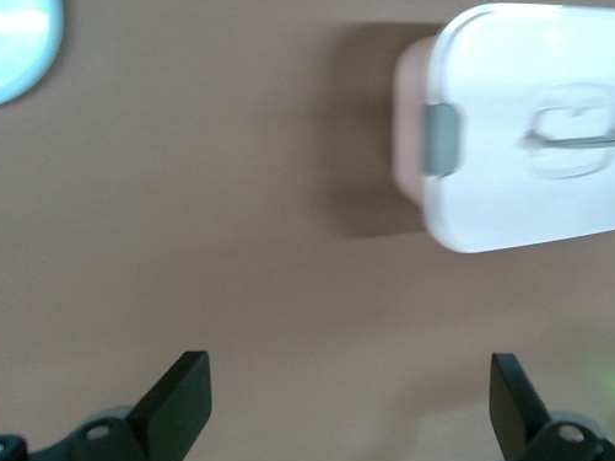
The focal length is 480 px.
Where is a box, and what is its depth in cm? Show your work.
Position in the image: (559, 126)
Endpoints: (545, 5), (545, 241)
Size in the image = 241 - 5 = 236 px
Real size ≈ 24.1 cm
Distance from the camera = focal length × real size / size in the image = 480 × 24.1 / 236 = 49.0 cm
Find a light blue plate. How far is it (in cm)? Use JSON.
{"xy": [10, 12], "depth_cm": 41.2}
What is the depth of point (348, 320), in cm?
62.5
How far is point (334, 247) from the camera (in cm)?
59.1
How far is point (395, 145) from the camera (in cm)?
56.9
